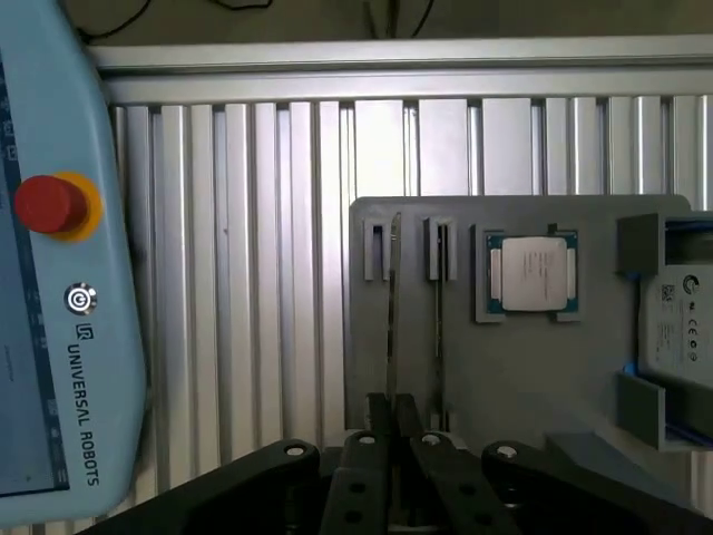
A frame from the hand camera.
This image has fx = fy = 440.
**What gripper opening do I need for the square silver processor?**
48mm

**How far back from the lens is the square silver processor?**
251mm

